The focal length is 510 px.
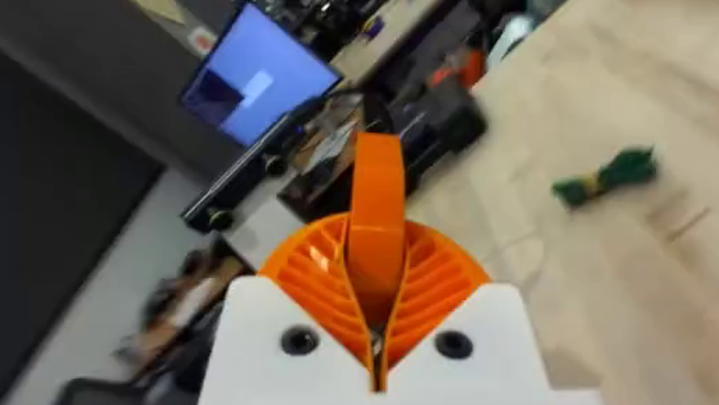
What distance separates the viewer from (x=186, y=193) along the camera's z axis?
11.298ft

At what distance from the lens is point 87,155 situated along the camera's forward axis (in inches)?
118.63

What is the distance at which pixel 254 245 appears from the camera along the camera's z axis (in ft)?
1.375

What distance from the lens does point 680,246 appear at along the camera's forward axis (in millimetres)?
421

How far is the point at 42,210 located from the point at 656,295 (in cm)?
288.1

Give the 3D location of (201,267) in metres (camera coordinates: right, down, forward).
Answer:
(-0.677, 0.278, 2.193)

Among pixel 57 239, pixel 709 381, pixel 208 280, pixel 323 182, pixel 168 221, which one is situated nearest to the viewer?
pixel 709 381

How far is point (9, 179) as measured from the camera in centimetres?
256.5

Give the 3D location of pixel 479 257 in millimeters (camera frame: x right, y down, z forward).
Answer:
(144, 66, 612)

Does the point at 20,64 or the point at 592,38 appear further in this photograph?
the point at 20,64

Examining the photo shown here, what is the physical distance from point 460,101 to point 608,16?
242 millimetres

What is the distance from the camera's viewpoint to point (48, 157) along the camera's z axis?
9.214 ft

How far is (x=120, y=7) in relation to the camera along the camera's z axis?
2829mm

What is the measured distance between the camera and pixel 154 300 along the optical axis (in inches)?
94.64

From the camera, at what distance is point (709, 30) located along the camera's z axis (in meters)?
0.563

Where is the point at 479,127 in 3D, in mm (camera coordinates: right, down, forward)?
(187, -117, 797)

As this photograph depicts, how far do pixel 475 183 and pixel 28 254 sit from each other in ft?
7.993

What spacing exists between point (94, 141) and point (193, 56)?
817mm

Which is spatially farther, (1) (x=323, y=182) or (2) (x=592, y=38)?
(1) (x=323, y=182)

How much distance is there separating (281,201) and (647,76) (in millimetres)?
458

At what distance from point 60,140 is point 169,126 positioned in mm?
623

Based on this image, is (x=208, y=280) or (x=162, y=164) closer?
(x=208, y=280)

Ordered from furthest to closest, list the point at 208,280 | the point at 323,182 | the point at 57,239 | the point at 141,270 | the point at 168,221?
1. the point at 168,221
2. the point at 141,270
3. the point at 57,239
4. the point at 208,280
5. the point at 323,182
